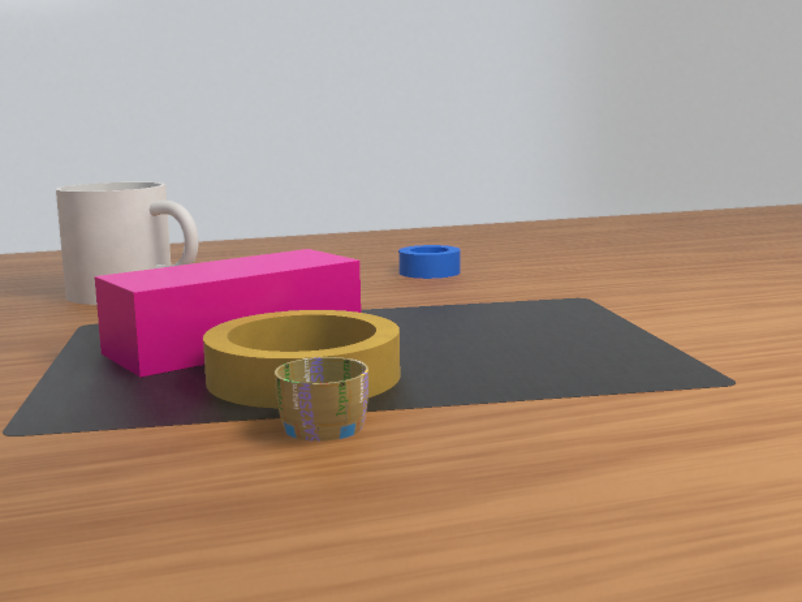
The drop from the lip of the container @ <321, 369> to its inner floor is 2.3 cm.
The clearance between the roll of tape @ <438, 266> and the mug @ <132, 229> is 16.8 cm.
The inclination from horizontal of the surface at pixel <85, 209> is 90°.
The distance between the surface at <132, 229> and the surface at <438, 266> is 23.5 cm.
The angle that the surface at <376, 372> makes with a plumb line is 0°.
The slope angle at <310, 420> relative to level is 82°.
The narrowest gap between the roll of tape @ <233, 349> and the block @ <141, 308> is 0.5 cm.
